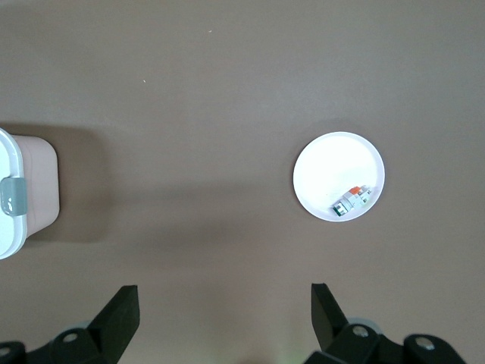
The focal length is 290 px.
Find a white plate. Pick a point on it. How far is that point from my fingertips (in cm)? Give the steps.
Where the fingertips would meet: at (224, 290), depth ≈ 16.4 cm
White plate: at (341, 161), depth ≈ 60.0 cm
Forward = object depth - fingertip depth = 60.0 - 16.4 = 43.6 cm
Right of the fingertips ≈ 21.0 cm
Down from the fingertips ≈ -10.5 cm
Total distance = √(forward² + right² + down²) = √(43.6² + 21.0² + (-10.5)²) = 49.5 cm
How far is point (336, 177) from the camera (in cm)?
60.6
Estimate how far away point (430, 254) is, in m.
0.627
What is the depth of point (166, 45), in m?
0.588
